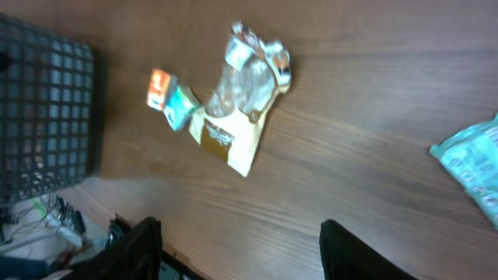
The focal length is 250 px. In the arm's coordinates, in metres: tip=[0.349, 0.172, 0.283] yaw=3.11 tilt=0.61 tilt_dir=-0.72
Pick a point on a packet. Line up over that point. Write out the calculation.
Packet: pixel (227, 124)
Where the gripper would land: (348, 152)
Offset right in the picture ≈ -0.186 m
Offset up in the picture ≈ 0.040 m
Picture right, in the arm's axes = (cos(yaw), sin(yaw)) = (cos(3.11), sin(3.11)) = (-1.000, 0.032)
Picture up, in the arm's axes = (-sin(yaw), cos(yaw)) = (-0.032, -1.000)
Move = offset right × picture right + offset up × picture up = -0.186 × (-1.000, 0.032) + 0.040 × (-0.032, -1.000) = (0.185, -0.046) m
New position = tip + move = (0.349, 0.172) + (0.185, -0.046) = (0.534, 0.126) m
Distance to move = √(0.185² + (-0.046)²) = 0.191 m
Lined up already (within 0.02 m)? 0.191 ≥ 0.02, so no
